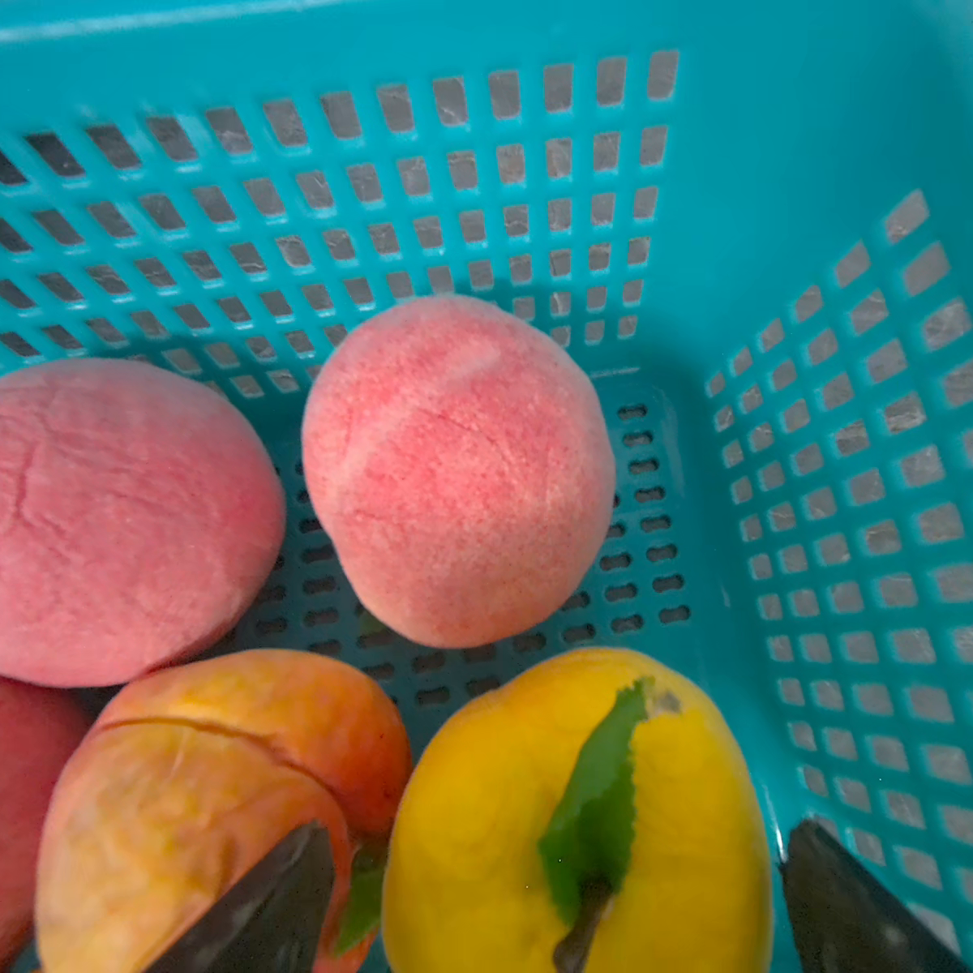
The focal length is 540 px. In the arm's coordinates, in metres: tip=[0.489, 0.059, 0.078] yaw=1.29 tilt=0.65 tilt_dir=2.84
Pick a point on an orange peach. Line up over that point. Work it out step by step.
Orange peach: at (200, 791)
Spot straight below the gripper: (561, 793)
Offset right in the image ≈ -0.065 m
Offset up in the image ≈ -0.002 m
Image right, in the arm's axes = (cos(yaw), sin(yaw)) = (cos(1.29), sin(1.29)) = (0.277, 0.961)
Image up, in the arm's axes = (-sin(yaw), cos(yaw)) = (-0.961, 0.277)
Move = offset right × image right + offset up × image up = -0.065 × (0.277, 0.961) + (-0.002) × (-0.961, 0.277) = (-0.016, -0.063) m
New position = tip + move = (0.489, 0.059) + (-0.016, -0.063) = (0.473, -0.004) m
Distance to move = √((-0.016)² + (-0.063)²) = 0.065 m
Already lined up (within 0.02 m)? 0.065 ≥ 0.02, so no
